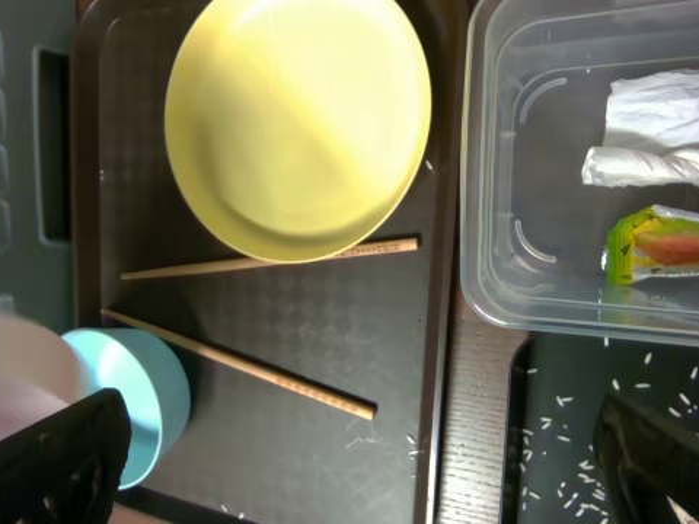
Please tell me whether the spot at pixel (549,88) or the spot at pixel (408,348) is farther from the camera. spot at pixel (408,348)
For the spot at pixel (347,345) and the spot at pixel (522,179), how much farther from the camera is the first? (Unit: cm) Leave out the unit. 5.0
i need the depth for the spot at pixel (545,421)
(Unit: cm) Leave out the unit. 27.6
